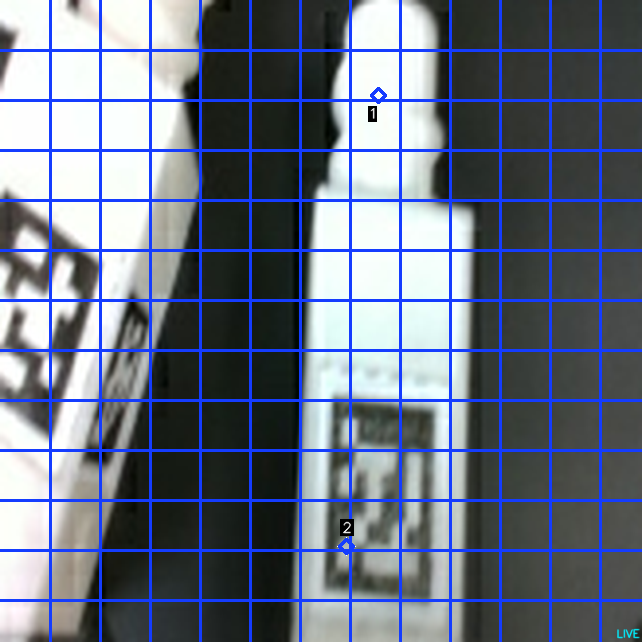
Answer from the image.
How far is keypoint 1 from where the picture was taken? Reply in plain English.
The depth is 12.3 cm.
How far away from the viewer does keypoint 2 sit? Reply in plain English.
Close to 11.0 cm.
